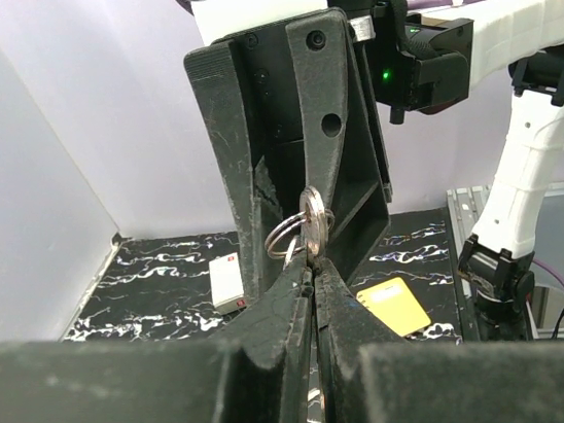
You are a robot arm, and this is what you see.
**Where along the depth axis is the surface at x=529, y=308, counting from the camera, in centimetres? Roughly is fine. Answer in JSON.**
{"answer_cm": 59}

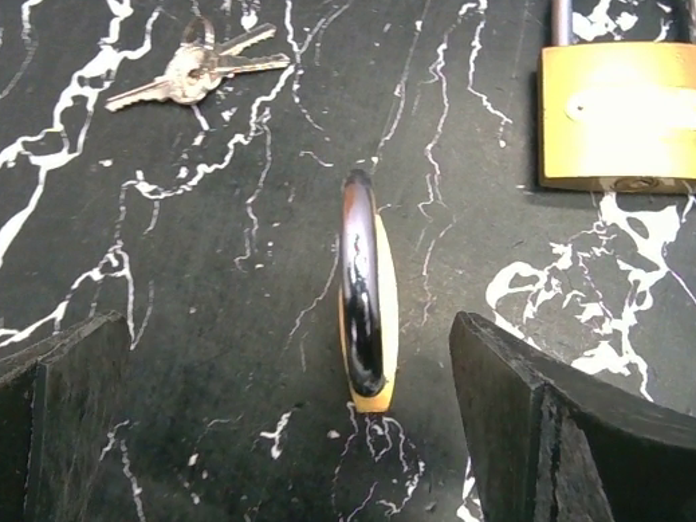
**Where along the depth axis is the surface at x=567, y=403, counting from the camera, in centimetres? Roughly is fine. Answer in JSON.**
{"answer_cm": 9}

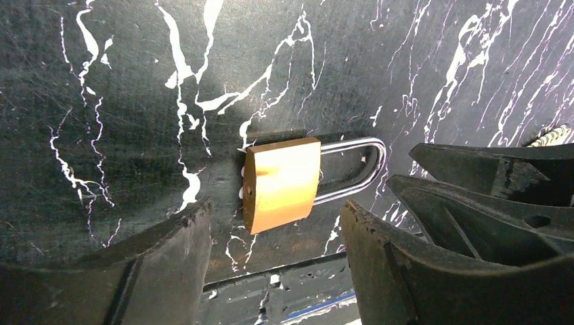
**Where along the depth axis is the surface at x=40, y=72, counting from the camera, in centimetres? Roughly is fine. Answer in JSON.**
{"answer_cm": 11}

